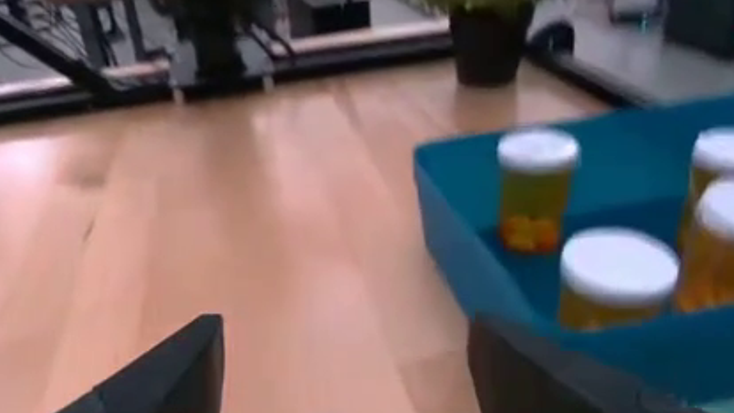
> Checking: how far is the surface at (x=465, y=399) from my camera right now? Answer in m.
~0.267m
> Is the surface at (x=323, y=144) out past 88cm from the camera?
No
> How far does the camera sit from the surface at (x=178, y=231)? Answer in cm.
~41.1cm
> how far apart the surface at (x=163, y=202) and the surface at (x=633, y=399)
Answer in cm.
~42.6cm
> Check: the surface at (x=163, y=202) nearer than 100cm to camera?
Yes
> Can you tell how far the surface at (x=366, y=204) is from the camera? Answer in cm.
~43.3cm
